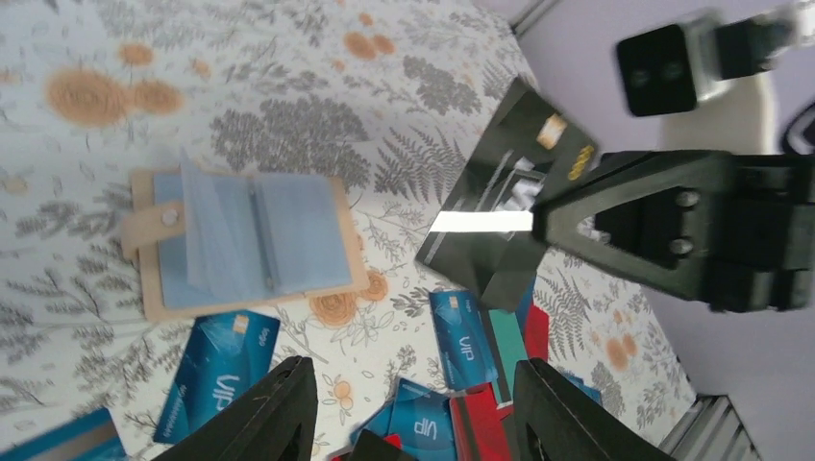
If a flash went off at the camera, which object would its light reach last, the black card at 535,151 or the blue card at 468,364? the blue card
To focus on the black card at 535,151 instead of the blue card at 468,364, should a photographer set the lens farther or nearer? nearer
